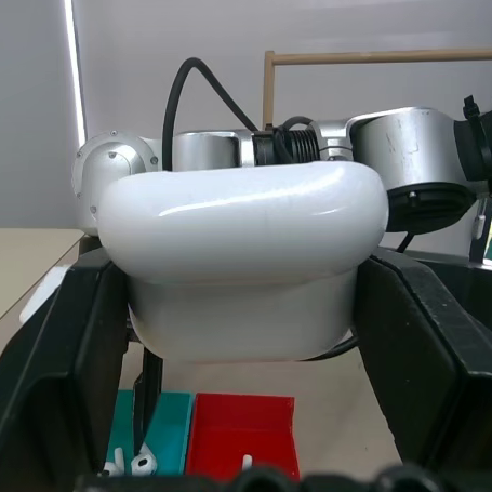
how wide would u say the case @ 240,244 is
About 45mm
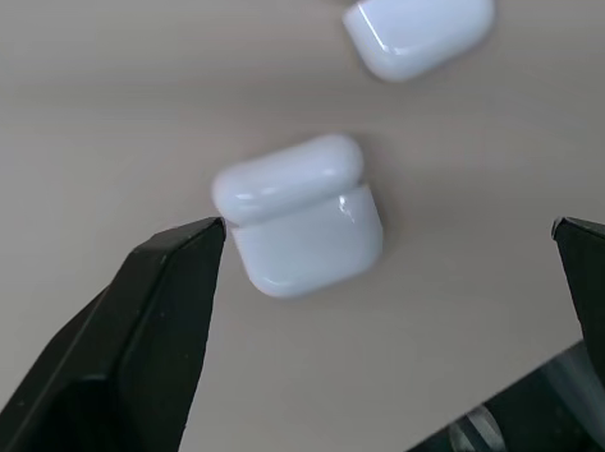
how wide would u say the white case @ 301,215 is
About 48mm
